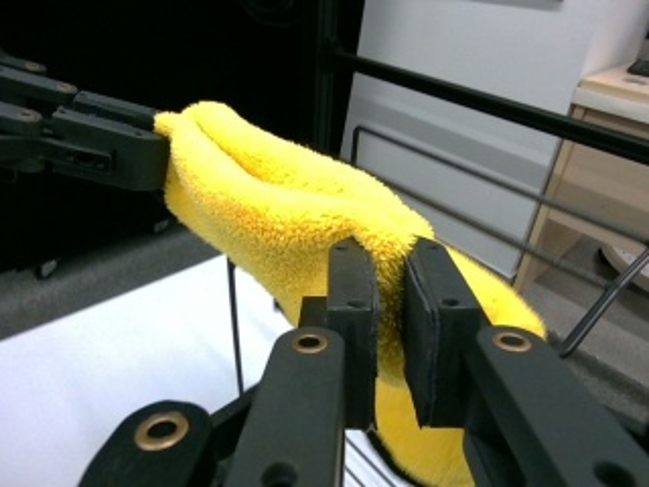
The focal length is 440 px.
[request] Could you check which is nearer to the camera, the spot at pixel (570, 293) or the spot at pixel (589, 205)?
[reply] the spot at pixel (589, 205)
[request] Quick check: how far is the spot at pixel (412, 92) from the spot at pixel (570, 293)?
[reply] 0.91 m
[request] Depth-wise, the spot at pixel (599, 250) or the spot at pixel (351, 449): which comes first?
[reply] the spot at pixel (351, 449)
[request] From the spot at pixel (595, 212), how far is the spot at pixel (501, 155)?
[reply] 0.32 m
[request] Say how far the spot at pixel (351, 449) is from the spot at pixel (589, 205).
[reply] 1.17 m
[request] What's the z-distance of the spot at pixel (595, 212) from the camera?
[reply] 1.23 m
